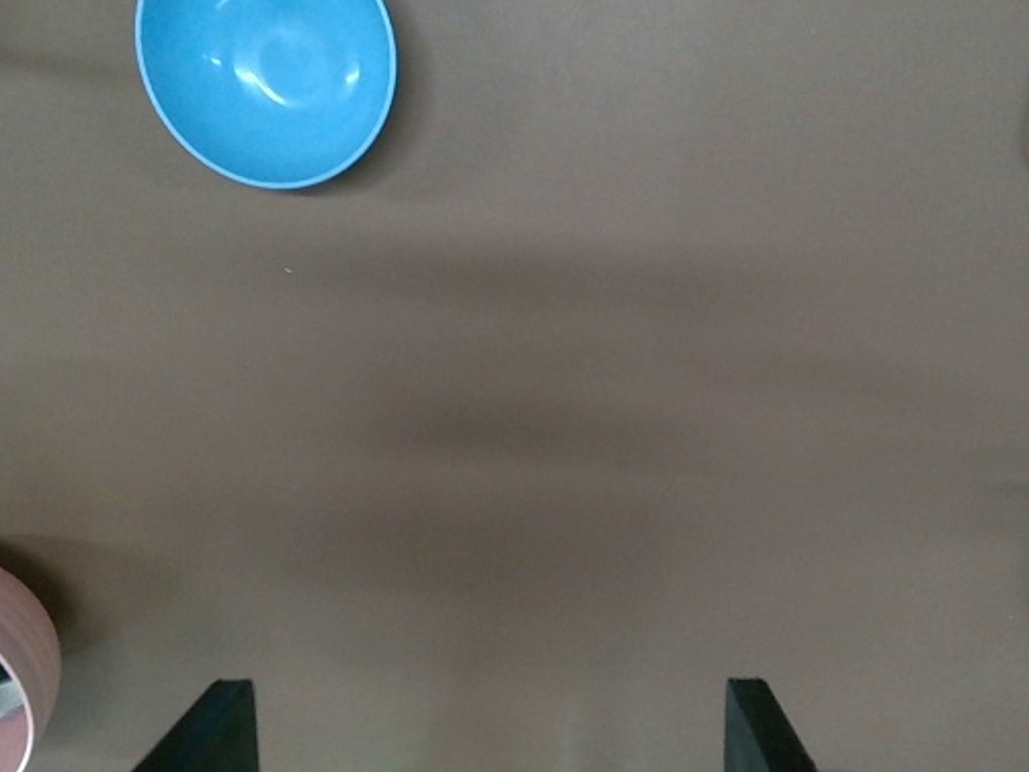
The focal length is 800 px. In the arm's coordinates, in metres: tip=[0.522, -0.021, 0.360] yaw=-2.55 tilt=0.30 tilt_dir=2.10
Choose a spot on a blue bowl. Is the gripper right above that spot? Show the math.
Blue bowl: at (265, 44)
Where the gripper would land: (536, 276)
Offset right in the image ~ -0.149 m
Offset up in the image ~ 0.136 m
Image right, in the arm's axes = (cos(yaw), sin(yaw)) = (cos(-2.55), sin(-2.55)) = (-0.830, -0.558)
Image up, in the arm's axes = (-sin(yaw), cos(yaw)) = (0.558, -0.830)
Move = offset right * image right + offset up * image up = -0.149 * (-0.830, -0.558) + 0.136 * (0.558, -0.830) = (0.200, -0.030) m
Target = tip + move = (0.522, -0.021) + (0.200, -0.030) = (0.722, -0.051) m
Distance to move = sqrt(0.200**2 + (-0.030)**2) = 0.202 m
Lined up (within 0.02 m)? 0.202 >= 0.02, so no
